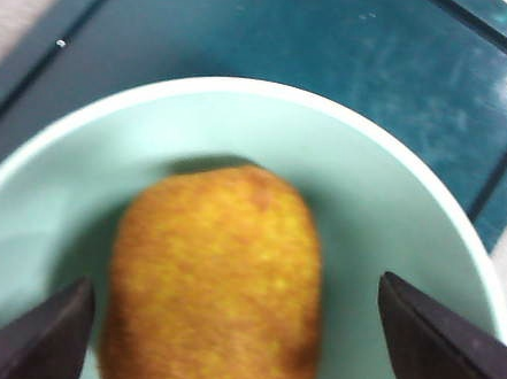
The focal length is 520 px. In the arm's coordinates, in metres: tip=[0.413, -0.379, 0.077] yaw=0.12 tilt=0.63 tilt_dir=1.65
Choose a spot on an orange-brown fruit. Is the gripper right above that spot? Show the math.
Orange-brown fruit: pixel (213, 303)
Spot straight below the gripper: (242, 290)
Offset right in the picture ~ -0.007 m
Offset up in the picture ~ -0.003 m
Picture right, in the arm's axes = (cos(yaw), sin(yaw)) = (cos(0.12), sin(0.12)) = (0.993, 0.120)
Picture up, in the arm's axes = (-sin(yaw), cos(yaw)) = (-0.120, 0.993)
Move = offset right * picture right + offset up * picture up = -0.007 * (0.993, 0.120) + (-0.003) * (-0.120, 0.993) = (-0.007, -0.004) m
New position = tip + move = (0.413, -0.379) + (-0.007, -0.004) = (0.406, -0.383) m
Distance to move = sqrt((-0.007)**2 + (-0.004)**2) = 0.008 m
Lined up (within 0.02 m)? 0.008 < 0.02, so yes
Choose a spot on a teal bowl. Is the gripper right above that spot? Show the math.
Teal bowl: pixel (402, 222)
Spot straight below the gripper: (242, 290)
Offset right in the picture ~ 0.037 m
Offset up in the picture ~ 0.015 m
Picture right, in the arm's axes = (cos(yaw), sin(yaw)) = (cos(0.12), sin(0.12)) = (0.993, 0.120)
Picture up, in the arm's axes = (-sin(yaw), cos(yaw)) = (-0.120, 0.993)
Move = offset right * picture right + offset up * picture up = 0.037 * (0.993, 0.120) + 0.015 * (-0.120, 0.993) = (0.035, 0.019) m
New position = tip + move = (0.413, -0.379) + (0.035, 0.019) = (0.448, -0.360) m
Distance to move = sqrt(0.035**2 + 0.019**2) = 0.040 m
Lined up (within 0.02 m)? 0.040 >= 0.02, so no
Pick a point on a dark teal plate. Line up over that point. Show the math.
Dark teal plate: pixel (322, 16)
Spot straight below the gripper: (242, 290)
Offset right in the picture ~ 0.029 m
Offset up in the picture ~ 0.094 m
Picture right, in the arm's axes = (cos(yaw), sin(yaw)) = (cos(0.12), sin(0.12)) = (0.993, 0.120)
Picture up, in the arm's axes = (-sin(yaw), cos(yaw)) = (-0.120, 0.993)
Move = offset right * picture right + offset up * picture up = 0.029 * (0.993, 0.120) + 0.094 * (-0.120, 0.993) = (0.018, 0.097) m
New position = tip + move = (0.413, -0.379) + (0.018, 0.097) = (0.431, -0.282) m
Distance to move = sqrt(0.018**2 + 0.097**2) = 0.099 m
Lined up before moving (within 0.02 m)? 0.099 >= 0.02, so no
